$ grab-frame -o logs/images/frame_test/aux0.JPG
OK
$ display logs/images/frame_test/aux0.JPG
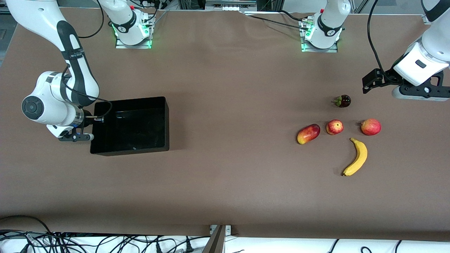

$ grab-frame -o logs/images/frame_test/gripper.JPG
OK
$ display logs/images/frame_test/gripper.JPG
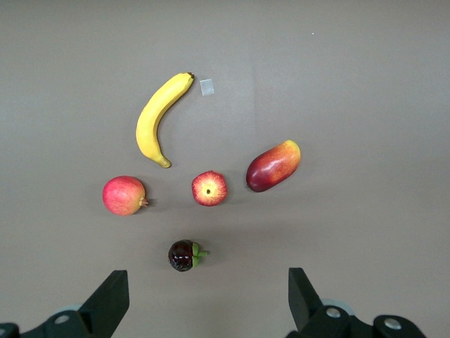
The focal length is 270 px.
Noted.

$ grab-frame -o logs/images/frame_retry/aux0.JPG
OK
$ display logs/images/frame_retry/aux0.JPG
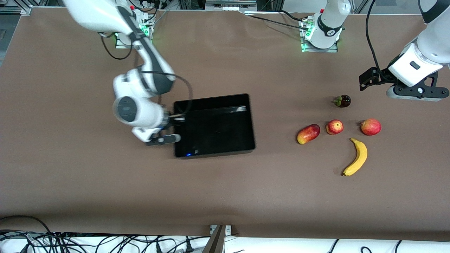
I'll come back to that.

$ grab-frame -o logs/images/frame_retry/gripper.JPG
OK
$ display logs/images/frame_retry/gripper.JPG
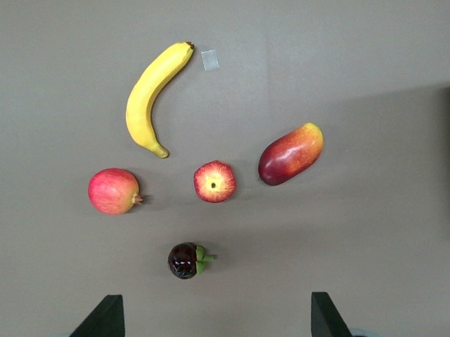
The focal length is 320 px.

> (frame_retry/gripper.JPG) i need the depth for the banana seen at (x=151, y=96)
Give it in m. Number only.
0.520
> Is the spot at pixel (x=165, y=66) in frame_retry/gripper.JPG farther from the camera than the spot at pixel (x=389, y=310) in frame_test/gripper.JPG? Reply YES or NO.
NO
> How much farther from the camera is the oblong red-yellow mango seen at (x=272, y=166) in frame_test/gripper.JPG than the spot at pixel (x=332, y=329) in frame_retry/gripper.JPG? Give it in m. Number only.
0.389
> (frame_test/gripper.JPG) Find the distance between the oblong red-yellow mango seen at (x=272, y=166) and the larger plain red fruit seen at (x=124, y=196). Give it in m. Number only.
0.280
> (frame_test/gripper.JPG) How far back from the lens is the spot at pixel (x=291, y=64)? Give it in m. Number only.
0.528
